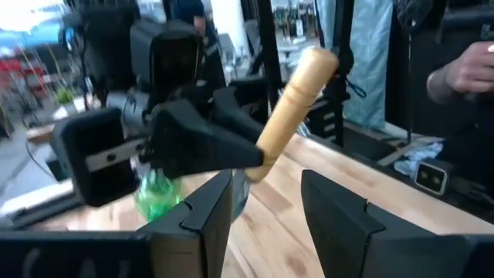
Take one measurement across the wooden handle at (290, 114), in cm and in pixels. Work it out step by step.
True size ≈ 8.6 cm
Opposite edges: (256, 181), (325, 49)
Size in pixels = √((325 − 256)² + (181 − 49)²) = 149 px
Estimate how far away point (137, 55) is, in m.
0.201
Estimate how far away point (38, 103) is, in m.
4.244
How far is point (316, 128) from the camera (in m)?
0.839
